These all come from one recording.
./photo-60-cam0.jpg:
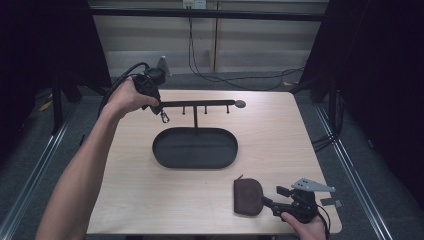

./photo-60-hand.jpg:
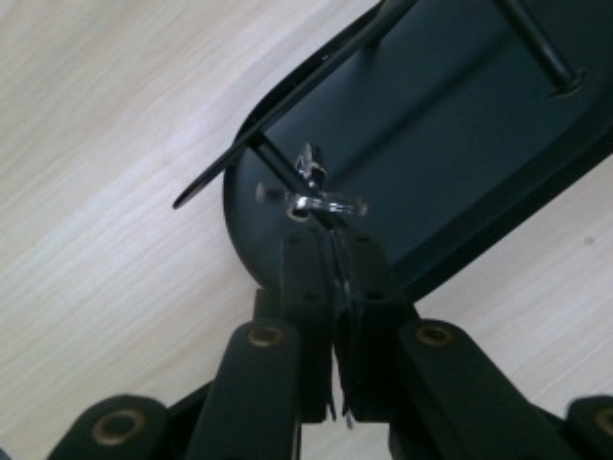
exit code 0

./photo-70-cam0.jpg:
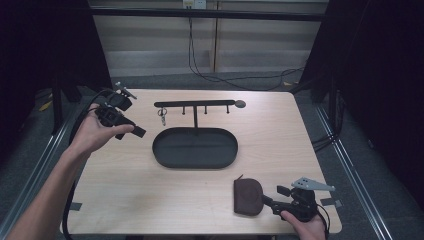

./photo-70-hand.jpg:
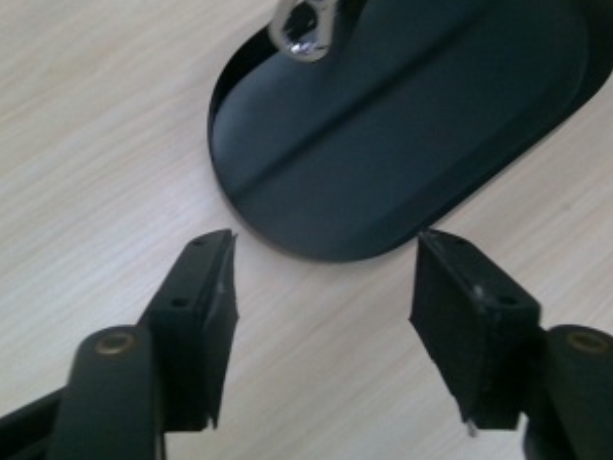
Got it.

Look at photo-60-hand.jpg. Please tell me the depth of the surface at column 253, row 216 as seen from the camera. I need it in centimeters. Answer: 28.8 cm
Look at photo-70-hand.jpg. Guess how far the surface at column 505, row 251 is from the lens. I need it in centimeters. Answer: 29.8 cm
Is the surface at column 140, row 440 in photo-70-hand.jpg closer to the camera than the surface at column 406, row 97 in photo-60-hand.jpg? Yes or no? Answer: yes
